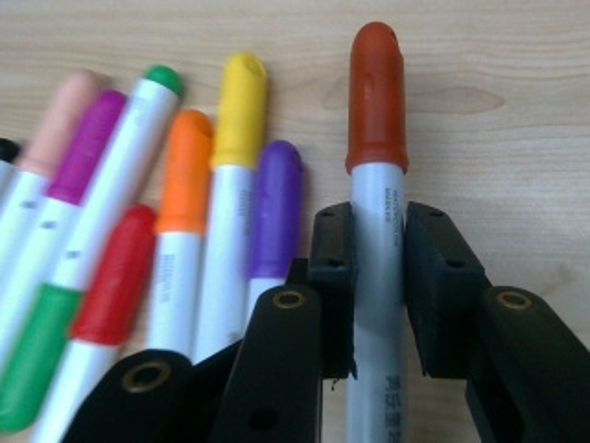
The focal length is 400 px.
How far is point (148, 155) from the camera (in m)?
0.148
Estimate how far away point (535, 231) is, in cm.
12.5
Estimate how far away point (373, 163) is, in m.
0.097
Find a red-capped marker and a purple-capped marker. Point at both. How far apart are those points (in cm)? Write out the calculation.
Red-capped marker: pixel (109, 305), depth ≈ 12.8 cm
Purple-capped marker: pixel (281, 170), depth ≈ 12.9 cm
Offset in the image plane ≈ 7.0 cm
Depth offset = 12.9 - 12.8 = 0.1 cm
Total distance = √(offset in the image plane² + depth offset²) = √(7.0² + 0.1²) = 7.0 cm
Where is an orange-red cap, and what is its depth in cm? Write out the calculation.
Location: (375, 117)
Edge pixels: (348, 98), (402, 96)
Size in pixels = √((402 - 348)² + (98 - 96)²) = 54 px
True size ≈ 1.4 cm
Distance from the camera = focal length · true size / size in pixels = 400 · 1.4 / 54 = 10.4 cm
